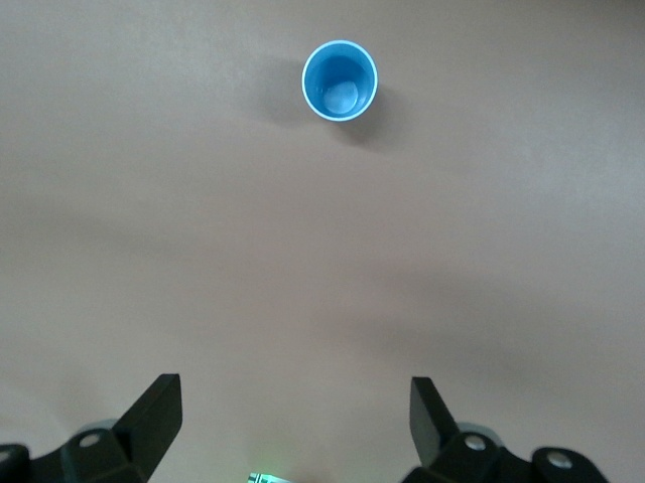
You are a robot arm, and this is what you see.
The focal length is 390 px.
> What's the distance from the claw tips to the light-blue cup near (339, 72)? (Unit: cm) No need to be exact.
40 centimeters.
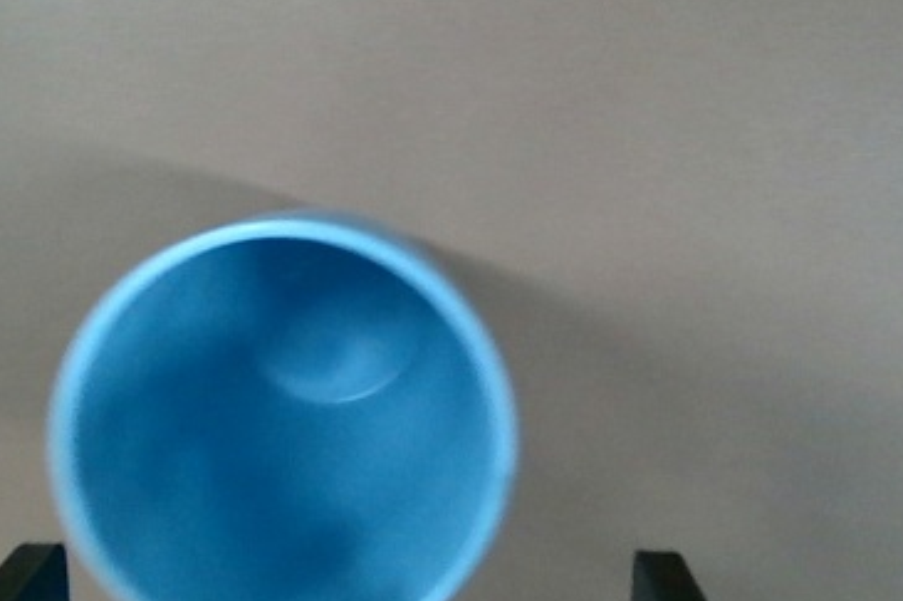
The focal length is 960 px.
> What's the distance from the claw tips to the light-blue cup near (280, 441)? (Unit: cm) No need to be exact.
8 centimeters.
